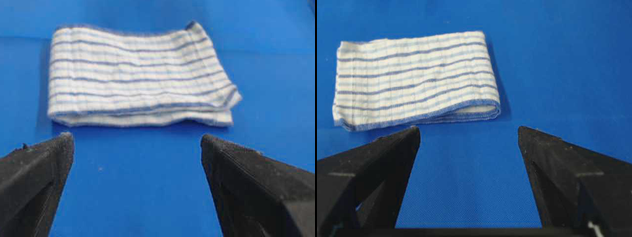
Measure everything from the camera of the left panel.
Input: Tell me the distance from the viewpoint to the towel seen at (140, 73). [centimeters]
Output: 43.3 cm or so.
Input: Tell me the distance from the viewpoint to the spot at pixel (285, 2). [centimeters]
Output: 61.9 cm or so.
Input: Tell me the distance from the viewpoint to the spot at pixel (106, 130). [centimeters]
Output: 38.3 cm or so.
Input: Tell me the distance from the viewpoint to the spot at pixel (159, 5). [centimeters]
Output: 56.6 cm or so.
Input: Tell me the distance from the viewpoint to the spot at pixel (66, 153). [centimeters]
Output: 15.4 cm or so.
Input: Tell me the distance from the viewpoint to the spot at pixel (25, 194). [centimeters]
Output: 11.3 cm or so.
